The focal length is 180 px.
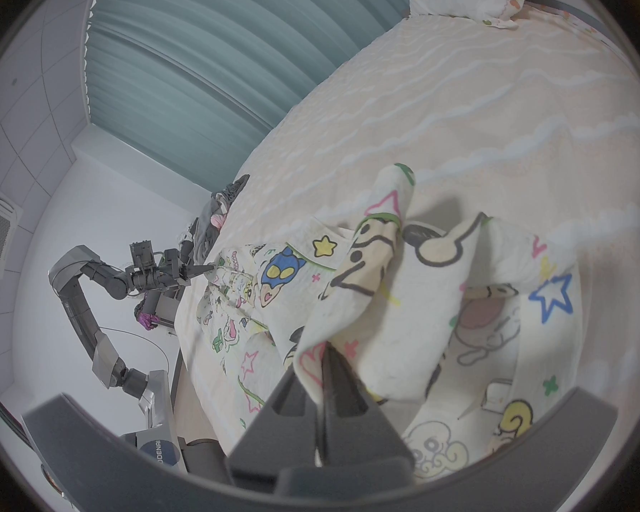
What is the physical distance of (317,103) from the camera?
1.779 ft

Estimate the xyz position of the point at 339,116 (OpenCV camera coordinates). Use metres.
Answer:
(0.042, -0.289, 0.326)

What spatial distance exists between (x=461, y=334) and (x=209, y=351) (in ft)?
1.413

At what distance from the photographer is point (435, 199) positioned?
121 millimetres

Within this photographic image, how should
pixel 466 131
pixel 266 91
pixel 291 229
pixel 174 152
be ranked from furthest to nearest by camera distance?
pixel 174 152, pixel 266 91, pixel 291 229, pixel 466 131

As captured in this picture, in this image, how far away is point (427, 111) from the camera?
15.5cm

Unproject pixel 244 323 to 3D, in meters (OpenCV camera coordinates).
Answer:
(-0.099, 0.091, 0.228)

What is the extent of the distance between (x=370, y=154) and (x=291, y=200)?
15.9 cm

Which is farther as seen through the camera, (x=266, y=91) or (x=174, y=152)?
(x=174, y=152)

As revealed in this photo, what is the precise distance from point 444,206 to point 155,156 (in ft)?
10.349

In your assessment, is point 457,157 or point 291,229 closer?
point 457,157

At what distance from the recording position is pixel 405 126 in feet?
0.570

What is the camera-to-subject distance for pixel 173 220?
218.3 cm

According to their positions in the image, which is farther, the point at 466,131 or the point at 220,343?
the point at 220,343

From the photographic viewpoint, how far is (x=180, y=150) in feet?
5.507

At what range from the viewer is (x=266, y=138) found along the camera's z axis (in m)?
1.118

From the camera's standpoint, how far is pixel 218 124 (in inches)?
54.16

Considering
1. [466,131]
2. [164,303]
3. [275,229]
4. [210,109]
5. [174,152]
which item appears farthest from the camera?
[164,303]

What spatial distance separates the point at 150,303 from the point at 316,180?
2674 mm

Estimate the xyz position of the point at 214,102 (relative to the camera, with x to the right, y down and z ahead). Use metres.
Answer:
(-0.911, -1.325, 1.148)

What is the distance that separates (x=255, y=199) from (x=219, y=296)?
11.46 inches

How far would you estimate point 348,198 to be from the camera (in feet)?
0.641

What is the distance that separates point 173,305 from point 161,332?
20.69 inches
